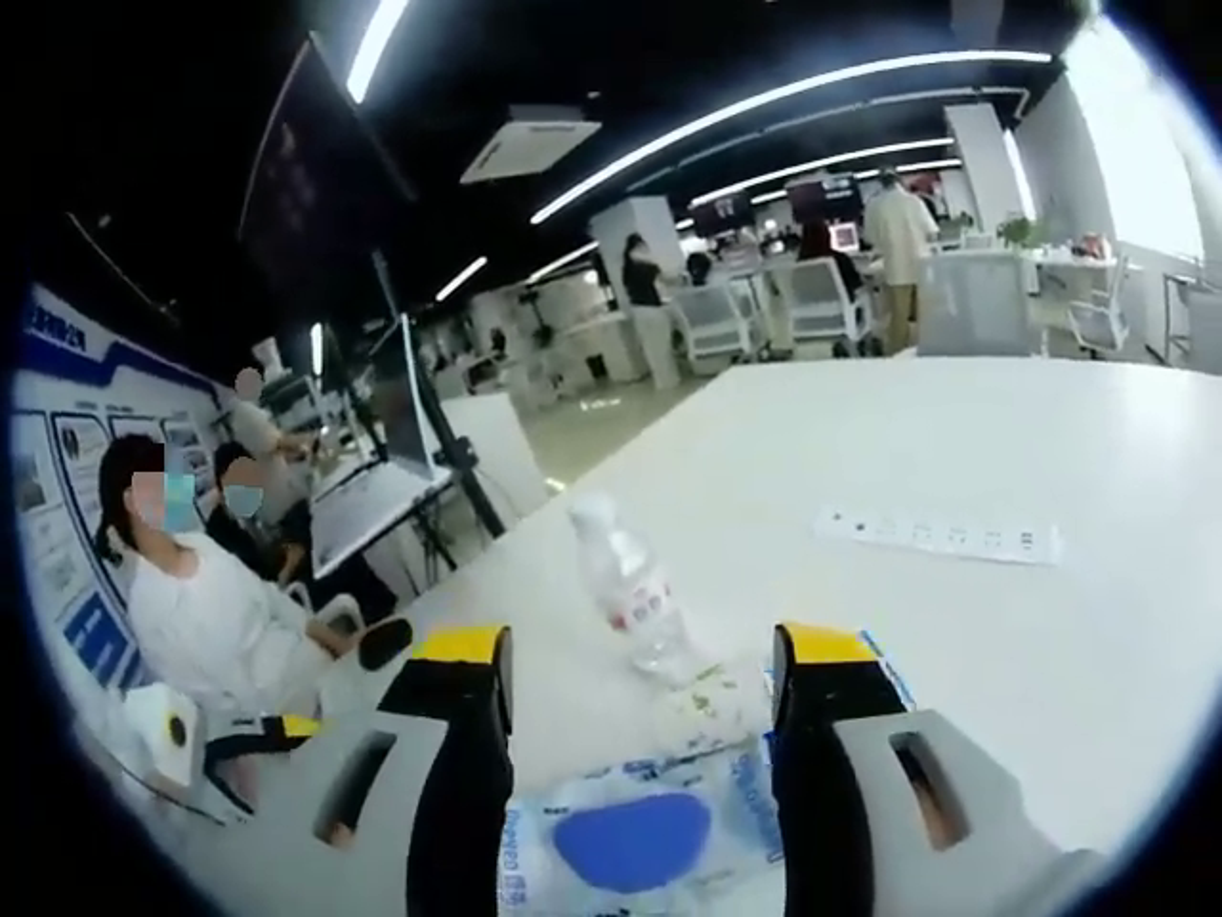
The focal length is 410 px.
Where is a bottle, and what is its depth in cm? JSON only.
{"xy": [625, 577], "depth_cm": 27.3}
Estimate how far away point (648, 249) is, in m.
3.34
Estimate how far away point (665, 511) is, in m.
0.56
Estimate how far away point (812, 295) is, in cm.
233.3
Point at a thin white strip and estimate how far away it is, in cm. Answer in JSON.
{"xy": [757, 180], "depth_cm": 442.5}
